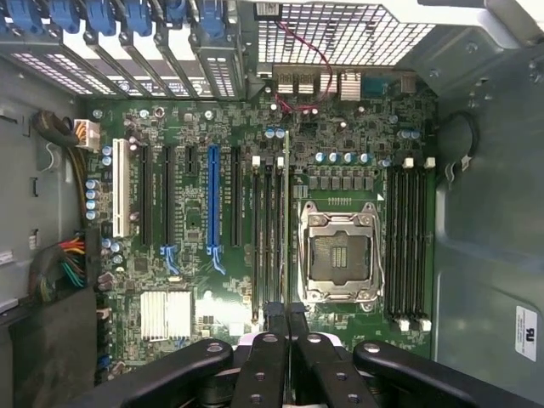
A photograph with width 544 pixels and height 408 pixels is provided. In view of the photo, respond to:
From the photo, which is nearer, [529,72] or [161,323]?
[529,72]

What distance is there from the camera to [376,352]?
3.86 inches

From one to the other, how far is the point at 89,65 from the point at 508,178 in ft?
0.957

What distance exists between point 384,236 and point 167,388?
266 millimetres

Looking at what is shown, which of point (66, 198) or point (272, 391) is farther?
point (66, 198)

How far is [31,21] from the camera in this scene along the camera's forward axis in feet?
0.595

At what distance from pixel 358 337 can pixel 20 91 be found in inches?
13.25

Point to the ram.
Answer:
[286,212]

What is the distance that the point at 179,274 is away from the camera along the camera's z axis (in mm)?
306

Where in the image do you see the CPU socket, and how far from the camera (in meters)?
(338,252), 0.309 meters

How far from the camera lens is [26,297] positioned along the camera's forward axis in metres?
0.231

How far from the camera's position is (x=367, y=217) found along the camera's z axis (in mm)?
309

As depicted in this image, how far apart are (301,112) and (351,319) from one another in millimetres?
198

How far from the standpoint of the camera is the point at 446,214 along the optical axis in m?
0.301

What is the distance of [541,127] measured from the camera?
0.188 meters

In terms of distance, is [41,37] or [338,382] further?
[41,37]

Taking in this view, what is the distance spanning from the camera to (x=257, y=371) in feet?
0.284

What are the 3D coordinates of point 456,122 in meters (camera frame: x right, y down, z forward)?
(0.155, -0.072, 0.279)

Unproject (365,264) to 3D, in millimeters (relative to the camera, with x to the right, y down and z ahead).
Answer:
(88, 53, 311)
